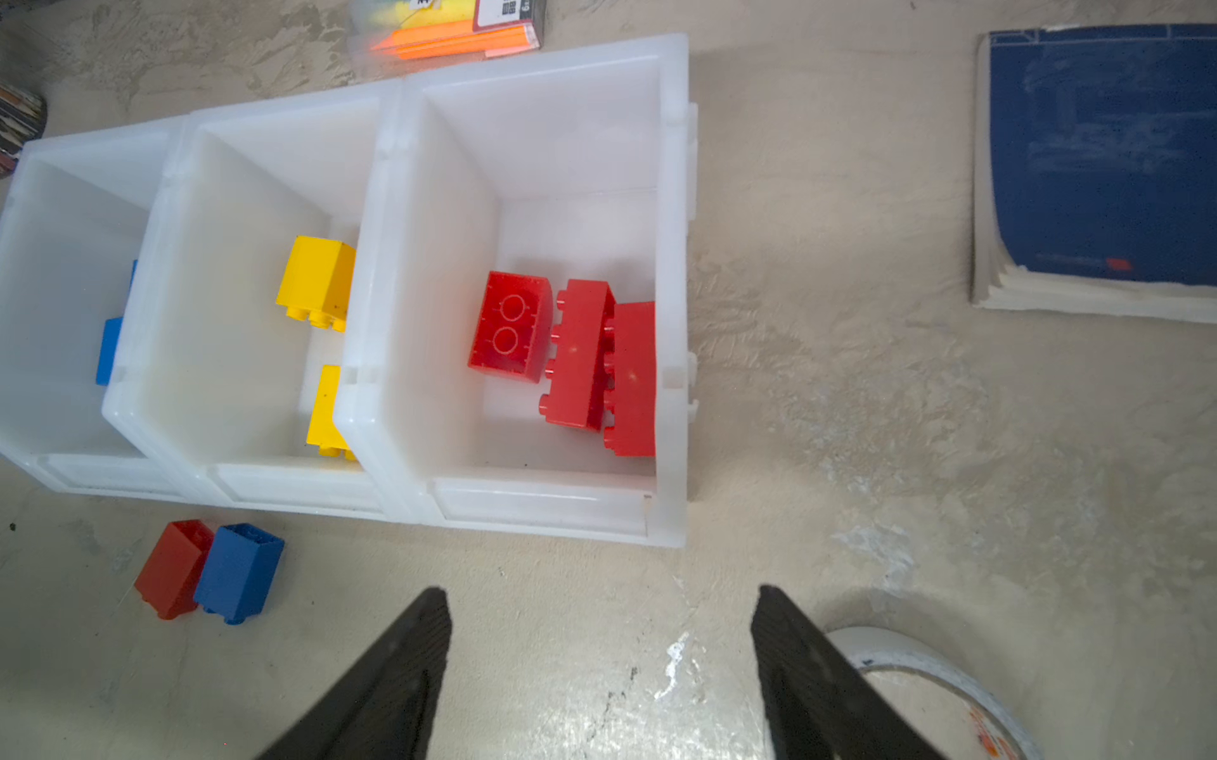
How far off is the blue block at (243, 560) from the small yellow brick at (314, 291), in mm? 143
How much distance separates the camera from the small yellow brick at (314, 291), in mm? 232
So how far away from us is the blue block at (243, 560) in this picture, in mm? 234
Give your best guess for how wide the blue block at (243, 560) is. Measure in mm. 36
